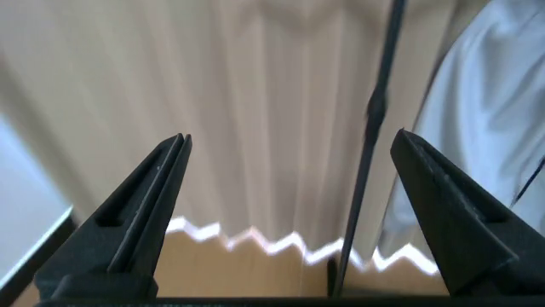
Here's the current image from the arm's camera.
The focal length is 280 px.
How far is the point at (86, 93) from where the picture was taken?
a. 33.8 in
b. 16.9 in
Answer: a
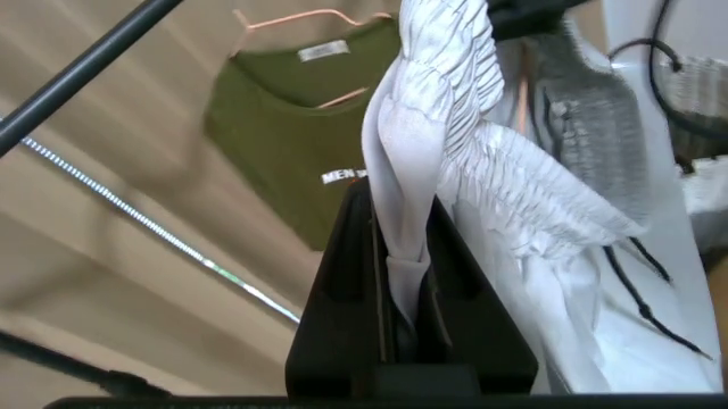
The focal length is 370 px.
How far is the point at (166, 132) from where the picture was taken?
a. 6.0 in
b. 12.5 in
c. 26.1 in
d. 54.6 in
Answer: c
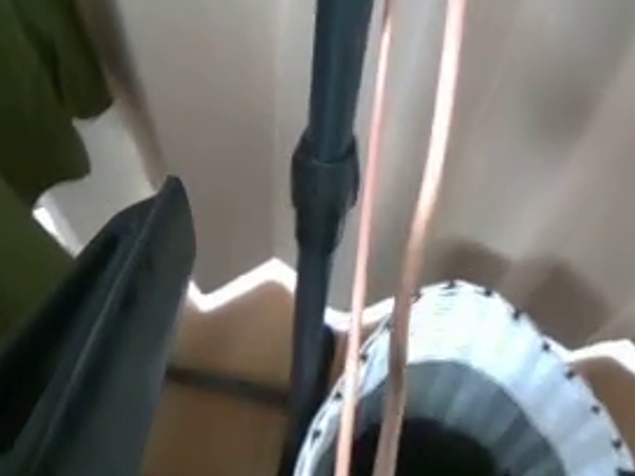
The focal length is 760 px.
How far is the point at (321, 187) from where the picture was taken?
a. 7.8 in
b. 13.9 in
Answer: b
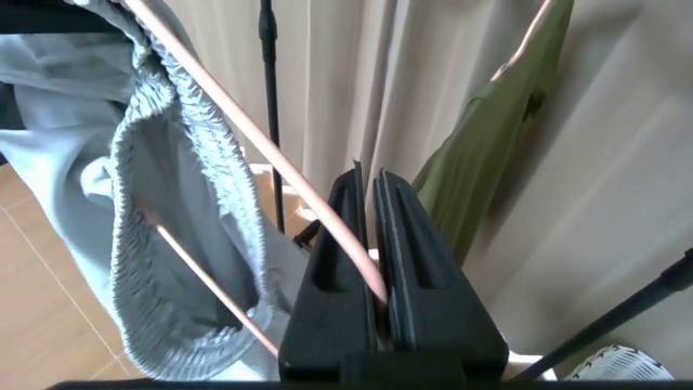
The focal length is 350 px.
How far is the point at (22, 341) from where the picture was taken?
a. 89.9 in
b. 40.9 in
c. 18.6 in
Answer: b
